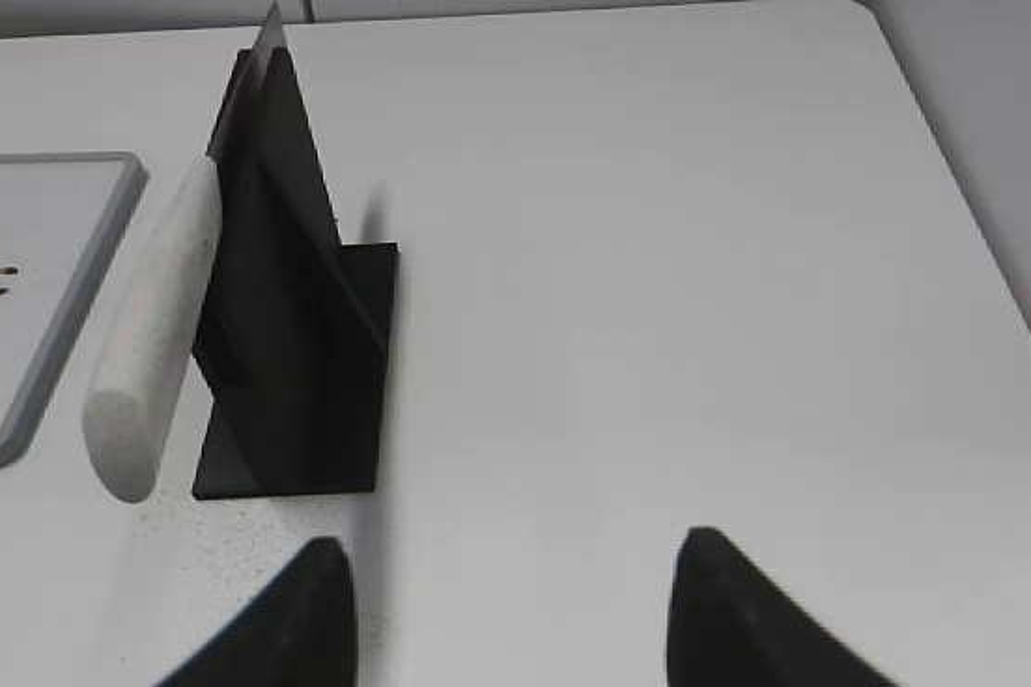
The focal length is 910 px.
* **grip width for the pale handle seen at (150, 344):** 2 cm
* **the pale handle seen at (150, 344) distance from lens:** 25 cm
